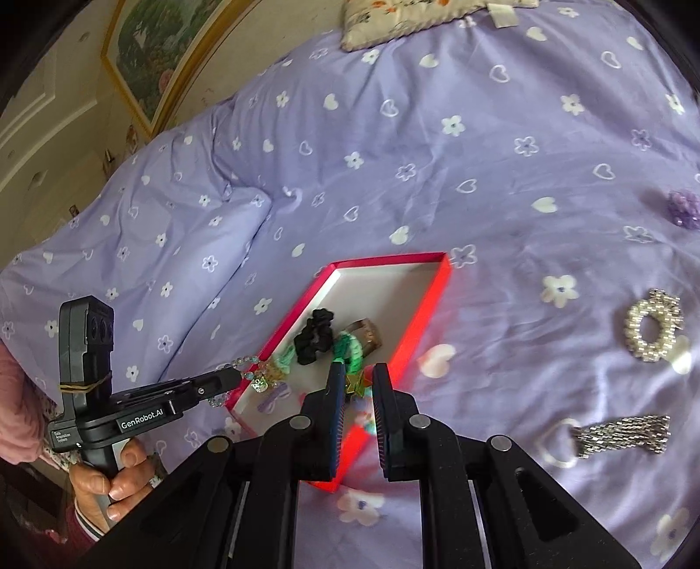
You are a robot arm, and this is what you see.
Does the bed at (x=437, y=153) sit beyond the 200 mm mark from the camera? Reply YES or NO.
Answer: YES
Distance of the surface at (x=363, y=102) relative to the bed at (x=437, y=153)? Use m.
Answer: approx. 0.192 m
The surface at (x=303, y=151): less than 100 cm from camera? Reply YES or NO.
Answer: YES
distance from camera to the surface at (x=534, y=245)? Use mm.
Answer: approx. 262 mm
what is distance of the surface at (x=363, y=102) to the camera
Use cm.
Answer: approx. 45.5 cm
